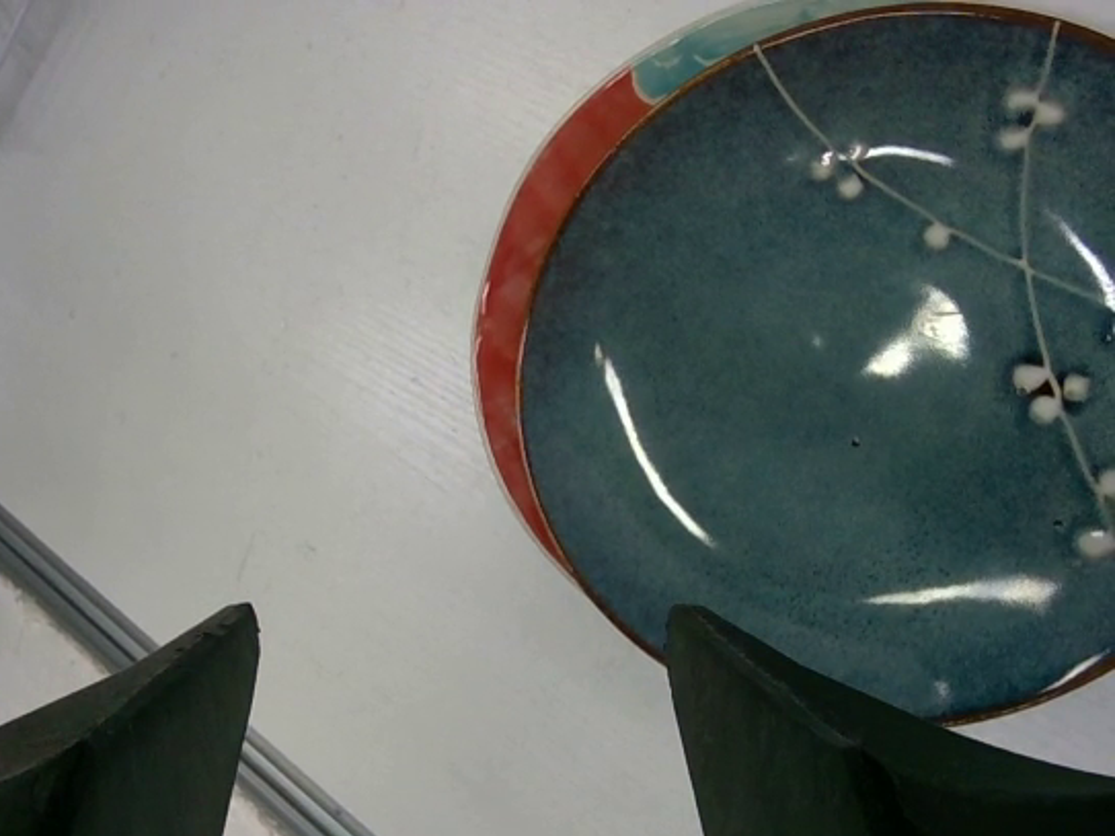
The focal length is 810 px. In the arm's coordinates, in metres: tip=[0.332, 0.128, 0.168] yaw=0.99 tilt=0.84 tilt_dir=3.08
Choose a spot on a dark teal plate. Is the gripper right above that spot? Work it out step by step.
Dark teal plate: pixel (826, 370)
Where the gripper would land: (673, 510)
Offset right in the picture: about 0.047 m
Offset up in the picture: about 0.047 m
Picture right, in the arm's axes = (cos(yaw), sin(yaw)) = (cos(0.99), sin(0.99)) = (0.549, 0.836)
Picture up, in the arm's axes = (-sin(yaw), cos(yaw)) = (-0.836, 0.549)
Move = offset right * picture right + offset up * picture up = 0.047 * (0.549, 0.836) + 0.047 * (-0.836, 0.549) = (-0.013, 0.065) m
Goal = tip + move = (0.332, 0.128) + (-0.013, 0.065) = (0.319, 0.193) m
Distance to move = sqrt((-0.013)^2 + 0.065^2) = 0.066 m
Lined up (within 0.02 m)? 0.066 >= 0.02, so no
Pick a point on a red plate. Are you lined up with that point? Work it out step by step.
Red plate: pixel (510, 309)
Where the gripper would land: (673, 510)
Offset right in the picture: about -0.063 m
Offset up in the picture: about 0.071 m
Picture right, in the arm's axes = (cos(yaw), sin(yaw)) = (cos(0.99), sin(0.99)) = (0.549, 0.836)
Picture up, in the arm's axes = (-sin(yaw), cos(yaw)) = (-0.836, 0.549)
Move = offset right * picture right + offset up * picture up = -0.063 * (0.549, 0.836) + 0.071 * (-0.836, 0.549) = (-0.094, -0.014) m
Goal = tip + move = (0.332, 0.128) + (-0.094, -0.014) = (0.238, 0.114) m
Distance to move = sqrt((-0.094)^2 + (-0.014)^2) = 0.095 m
Lined up (within 0.02 m)? 0.095 >= 0.02, so no
